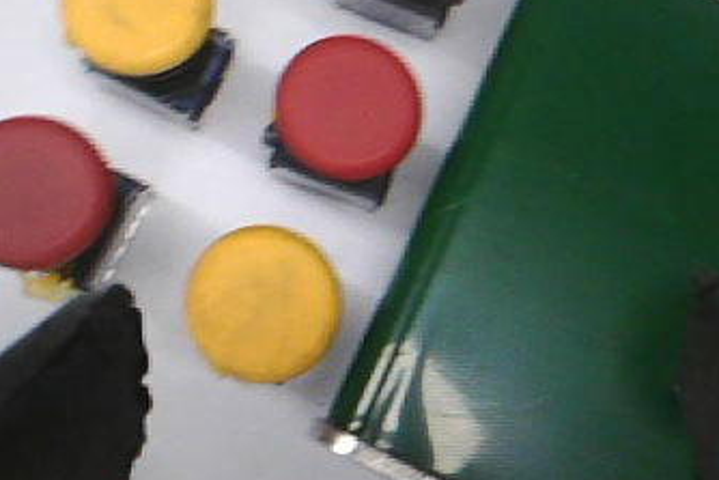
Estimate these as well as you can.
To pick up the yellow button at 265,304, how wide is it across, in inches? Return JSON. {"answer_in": 1.4}
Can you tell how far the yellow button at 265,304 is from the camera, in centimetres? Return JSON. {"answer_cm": 25.4}
